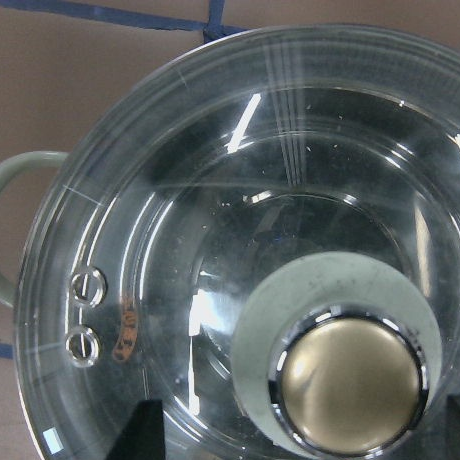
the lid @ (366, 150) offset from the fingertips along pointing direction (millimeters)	95
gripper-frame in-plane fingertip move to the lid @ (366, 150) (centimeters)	right: 4.0, up: 9.5
